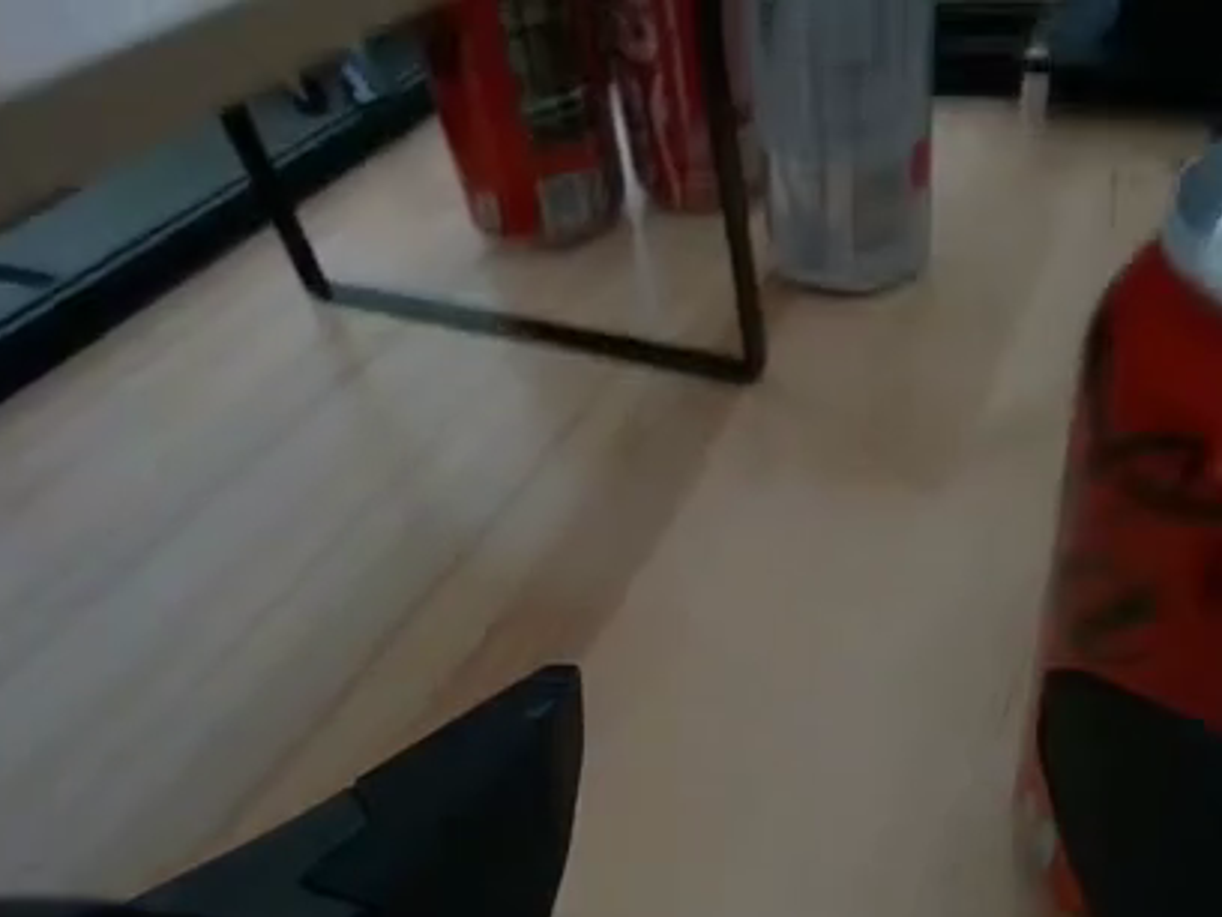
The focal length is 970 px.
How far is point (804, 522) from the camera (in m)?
0.253
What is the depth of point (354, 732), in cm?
22.3
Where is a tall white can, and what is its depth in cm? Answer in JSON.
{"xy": [840, 49], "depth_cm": 27.7}
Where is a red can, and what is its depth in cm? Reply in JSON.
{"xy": [675, 154], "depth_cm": 37.4}
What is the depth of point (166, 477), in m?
0.307
